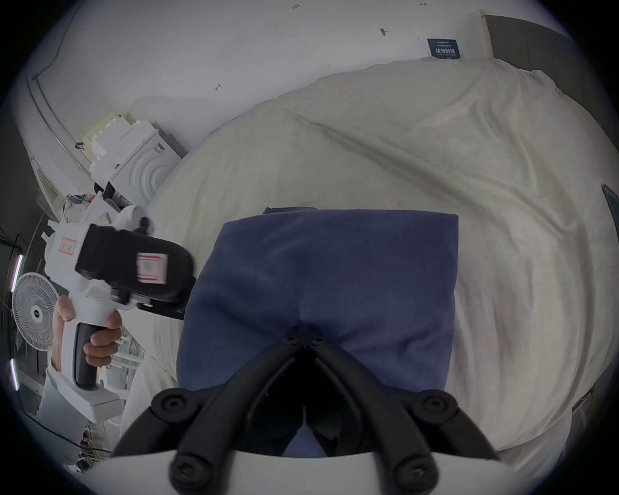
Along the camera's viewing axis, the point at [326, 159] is 23.7 cm out.
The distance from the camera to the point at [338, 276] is 11.1 cm.
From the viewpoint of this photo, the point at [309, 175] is 23.3 cm away.
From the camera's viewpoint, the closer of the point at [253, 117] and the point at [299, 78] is the point at [253, 117].
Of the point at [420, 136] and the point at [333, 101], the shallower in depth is the point at [420, 136].
